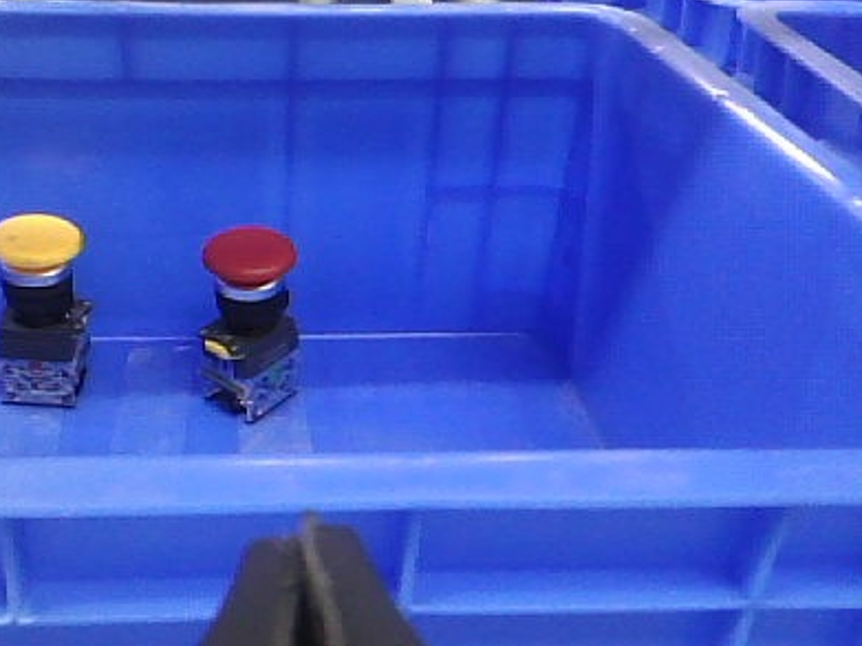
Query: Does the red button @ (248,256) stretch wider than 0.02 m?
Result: Yes.
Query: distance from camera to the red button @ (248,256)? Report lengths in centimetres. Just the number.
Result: 42.0
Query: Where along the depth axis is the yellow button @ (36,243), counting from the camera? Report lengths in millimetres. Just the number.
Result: 421
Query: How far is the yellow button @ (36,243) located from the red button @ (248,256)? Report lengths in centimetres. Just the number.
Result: 8.2
